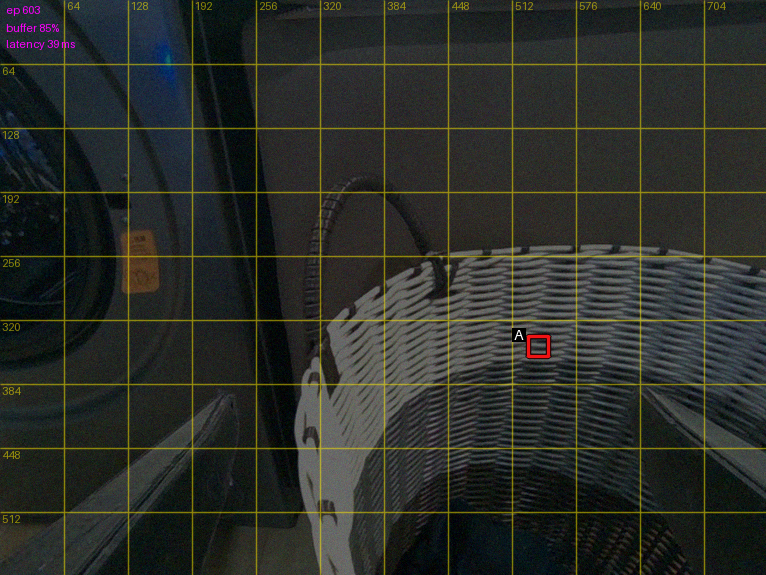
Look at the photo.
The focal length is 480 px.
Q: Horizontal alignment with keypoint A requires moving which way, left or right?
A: right
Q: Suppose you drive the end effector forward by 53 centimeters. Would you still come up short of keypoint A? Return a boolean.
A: false
